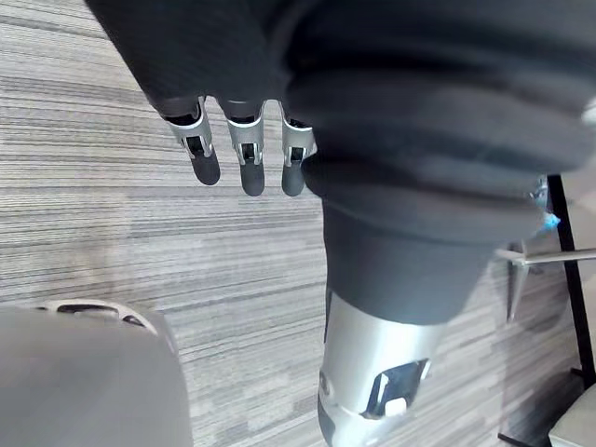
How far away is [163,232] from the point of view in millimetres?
493

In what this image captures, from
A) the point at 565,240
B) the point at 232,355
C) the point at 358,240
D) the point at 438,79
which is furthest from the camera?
the point at 565,240

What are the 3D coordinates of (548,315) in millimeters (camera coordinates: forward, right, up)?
(1117, 968, -331)

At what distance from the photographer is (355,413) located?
0.305ft

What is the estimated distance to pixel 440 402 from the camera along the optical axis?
31.49 inches

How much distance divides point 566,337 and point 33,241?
1.72m

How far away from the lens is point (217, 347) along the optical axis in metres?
0.52

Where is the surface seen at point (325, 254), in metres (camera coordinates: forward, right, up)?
(0.651, 0.046, -0.052)

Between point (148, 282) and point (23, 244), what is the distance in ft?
0.57

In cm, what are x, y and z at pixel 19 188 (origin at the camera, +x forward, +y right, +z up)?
(41.1, -42.2, 6.4)

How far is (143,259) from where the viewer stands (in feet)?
1.55

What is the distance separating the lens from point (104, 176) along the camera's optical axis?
0.46 m

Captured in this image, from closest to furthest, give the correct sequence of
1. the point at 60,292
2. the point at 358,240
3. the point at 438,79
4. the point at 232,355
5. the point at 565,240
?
the point at 438,79 → the point at 358,240 → the point at 60,292 → the point at 232,355 → the point at 565,240

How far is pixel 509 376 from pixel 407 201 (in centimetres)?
121.4

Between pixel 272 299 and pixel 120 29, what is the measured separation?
0.55 m

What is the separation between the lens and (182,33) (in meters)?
0.06

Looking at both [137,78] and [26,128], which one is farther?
[26,128]

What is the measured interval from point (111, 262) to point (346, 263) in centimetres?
49.7

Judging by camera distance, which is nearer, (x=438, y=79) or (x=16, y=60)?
(x=438, y=79)

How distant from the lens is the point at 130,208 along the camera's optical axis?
0.47m

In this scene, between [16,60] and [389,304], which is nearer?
[389,304]

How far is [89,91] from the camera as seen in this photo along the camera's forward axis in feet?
1.53

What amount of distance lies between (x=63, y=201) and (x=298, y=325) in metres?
0.47
